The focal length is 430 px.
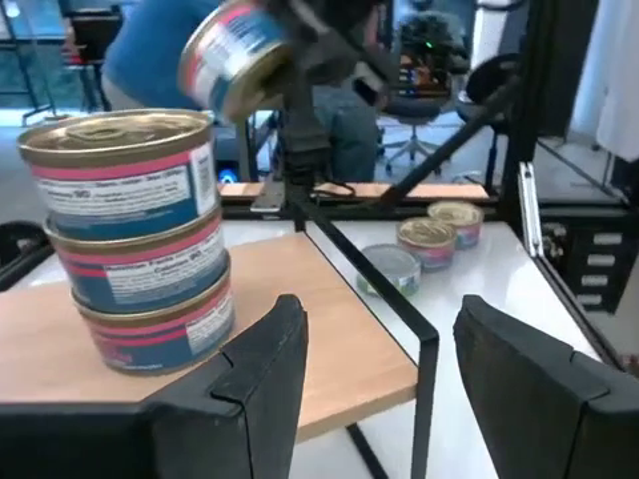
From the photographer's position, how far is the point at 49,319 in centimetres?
27.9

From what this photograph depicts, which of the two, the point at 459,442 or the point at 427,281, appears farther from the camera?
the point at 427,281

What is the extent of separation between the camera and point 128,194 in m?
0.195

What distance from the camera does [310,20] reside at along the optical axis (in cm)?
36.8

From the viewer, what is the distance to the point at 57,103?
4539 mm

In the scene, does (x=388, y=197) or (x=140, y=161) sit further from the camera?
(x=388, y=197)

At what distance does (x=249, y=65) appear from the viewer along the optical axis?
35.4 centimetres

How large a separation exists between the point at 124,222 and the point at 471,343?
16.7 cm

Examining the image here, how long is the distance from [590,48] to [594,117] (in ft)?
1.755

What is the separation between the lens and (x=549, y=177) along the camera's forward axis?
11.038ft

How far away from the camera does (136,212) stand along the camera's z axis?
200 millimetres

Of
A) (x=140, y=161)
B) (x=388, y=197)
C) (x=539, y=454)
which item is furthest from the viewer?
(x=388, y=197)

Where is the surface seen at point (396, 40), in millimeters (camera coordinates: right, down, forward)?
(443, -1143, 2460)

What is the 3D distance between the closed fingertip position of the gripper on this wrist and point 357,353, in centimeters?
14.9

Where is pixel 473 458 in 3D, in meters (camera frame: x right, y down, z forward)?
(0.130, 0.184, 0.352)

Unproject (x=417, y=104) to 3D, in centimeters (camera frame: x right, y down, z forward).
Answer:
(59.6, -81.8, 259.1)

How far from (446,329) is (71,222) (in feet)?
1.361

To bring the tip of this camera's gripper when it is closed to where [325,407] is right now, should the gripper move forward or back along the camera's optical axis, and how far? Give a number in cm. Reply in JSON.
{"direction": "forward", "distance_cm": 10.8}

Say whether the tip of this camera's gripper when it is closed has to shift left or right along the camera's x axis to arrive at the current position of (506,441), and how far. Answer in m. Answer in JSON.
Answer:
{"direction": "right", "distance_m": 0.019}

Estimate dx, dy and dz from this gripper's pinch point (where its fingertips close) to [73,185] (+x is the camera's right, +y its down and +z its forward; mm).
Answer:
(-121, -43, 81)

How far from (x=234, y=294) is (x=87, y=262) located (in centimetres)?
11.5

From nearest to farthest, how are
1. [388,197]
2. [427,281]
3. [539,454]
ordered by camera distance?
[539,454] < [427,281] < [388,197]

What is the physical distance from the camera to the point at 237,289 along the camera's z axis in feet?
1.029

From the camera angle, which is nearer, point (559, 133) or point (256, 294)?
point (256, 294)

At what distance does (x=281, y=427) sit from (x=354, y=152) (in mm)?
1727

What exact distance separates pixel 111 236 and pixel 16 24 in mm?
5261

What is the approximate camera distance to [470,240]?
0.653 metres
